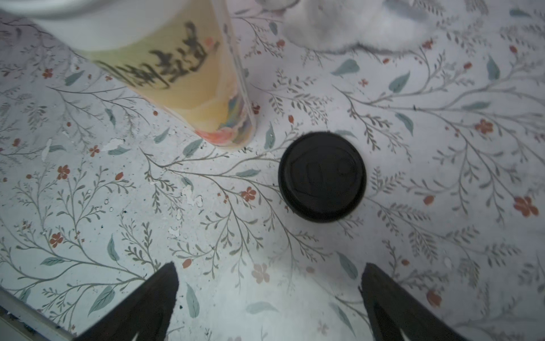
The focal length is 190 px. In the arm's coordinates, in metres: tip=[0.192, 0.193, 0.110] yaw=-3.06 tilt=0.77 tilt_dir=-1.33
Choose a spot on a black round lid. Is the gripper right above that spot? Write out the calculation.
Black round lid: pixel (322, 179)
Spot straight below the gripper: (286, 252)
Offset right in the picture ≈ 0.037 m
Offset up in the picture ≈ 0.064 m
Picture right, in the arm's axes = (cos(yaw), sin(yaw)) = (cos(-3.06), sin(-3.06)) = (-0.997, -0.082)
Picture up, in the arm's axes = (-sin(yaw), cos(yaw)) = (0.082, -0.997)
Move = offset right × picture right + offset up × picture up = 0.037 × (-0.997, -0.082) + 0.064 × (0.082, -0.997) = (-0.032, -0.067) m
New position = tip + move = (0.192, 0.193) + (-0.032, -0.067) = (0.160, 0.126) m
Length of the move = √((-0.032)² + (-0.067)²) = 0.074 m
Lined up (within 0.02 m)? 0.074 ≥ 0.02, so no
